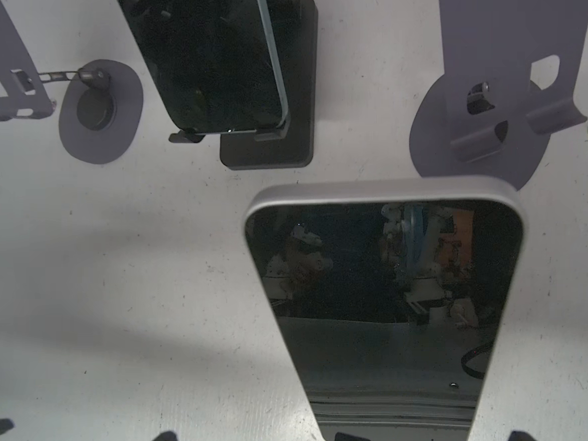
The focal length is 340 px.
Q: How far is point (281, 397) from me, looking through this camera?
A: 9.1 inches.
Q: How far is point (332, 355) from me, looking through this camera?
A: 4.4 inches.
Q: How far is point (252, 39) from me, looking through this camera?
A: 6.9 inches.
